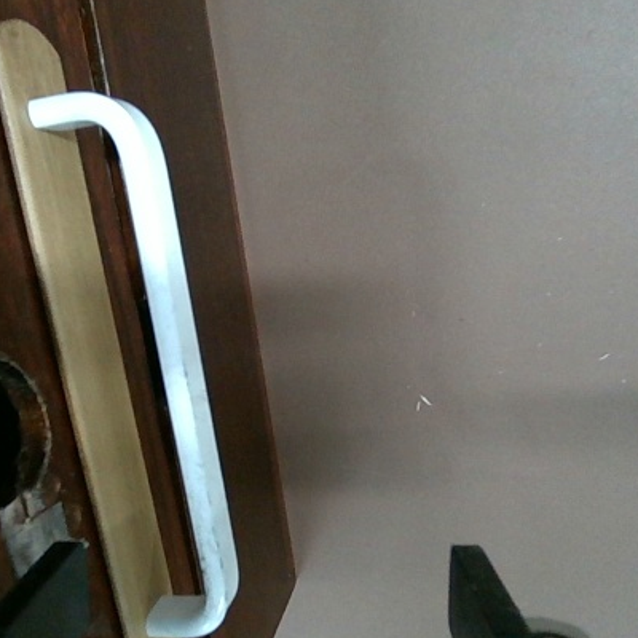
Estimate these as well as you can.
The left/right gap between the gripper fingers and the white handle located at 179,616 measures 31 mm left.
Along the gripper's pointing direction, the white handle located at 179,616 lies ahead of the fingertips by 32 mm.
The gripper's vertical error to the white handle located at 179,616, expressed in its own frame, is 28 mm down.
